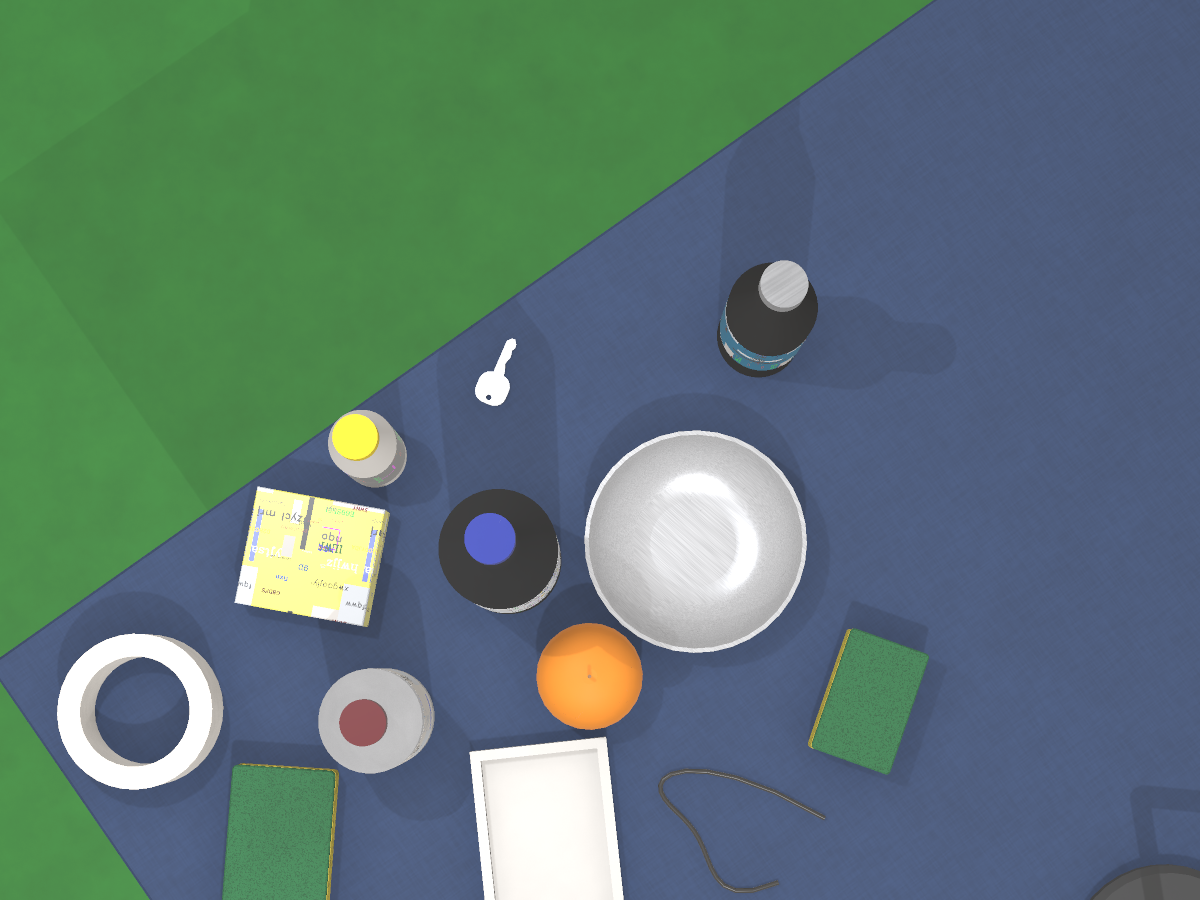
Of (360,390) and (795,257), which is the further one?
(360,390)

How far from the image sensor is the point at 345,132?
100.63 inches

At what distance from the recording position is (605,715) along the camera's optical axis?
5.209 feet

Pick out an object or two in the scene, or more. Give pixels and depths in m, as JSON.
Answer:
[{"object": "key", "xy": [496, 379], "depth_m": 1.663}]

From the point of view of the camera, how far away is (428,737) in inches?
63.86

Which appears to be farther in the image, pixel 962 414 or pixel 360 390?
pixel 360 390

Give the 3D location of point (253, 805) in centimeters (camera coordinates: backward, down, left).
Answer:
(-160.9, 24.8, 24.2)

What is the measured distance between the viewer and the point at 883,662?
1.62 metres

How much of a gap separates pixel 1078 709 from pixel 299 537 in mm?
567

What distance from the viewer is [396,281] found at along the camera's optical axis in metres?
2.54

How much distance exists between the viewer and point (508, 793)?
1636 millimetres

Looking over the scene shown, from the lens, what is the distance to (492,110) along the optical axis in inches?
100.74

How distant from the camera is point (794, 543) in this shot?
1627 mm

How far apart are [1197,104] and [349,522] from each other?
687 mm

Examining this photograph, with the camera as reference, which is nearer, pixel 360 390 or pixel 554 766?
pixel 554 766

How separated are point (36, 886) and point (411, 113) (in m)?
0.94

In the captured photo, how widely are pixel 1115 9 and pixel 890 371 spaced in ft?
1.04

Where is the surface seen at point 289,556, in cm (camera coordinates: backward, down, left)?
(-161.4, 7.5, 21.7)
